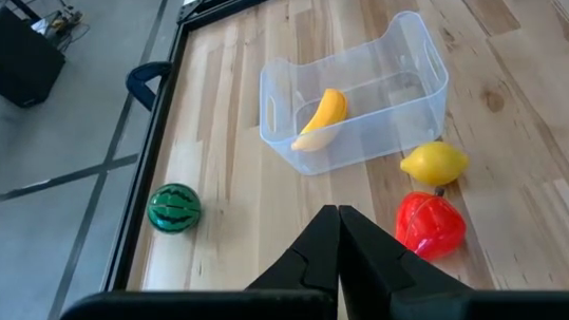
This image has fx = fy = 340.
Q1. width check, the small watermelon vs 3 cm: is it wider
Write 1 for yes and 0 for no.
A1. 1

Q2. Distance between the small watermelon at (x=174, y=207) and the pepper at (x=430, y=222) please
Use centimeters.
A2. approximately 28.4 cm

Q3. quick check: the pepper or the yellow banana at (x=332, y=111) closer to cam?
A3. the pepper

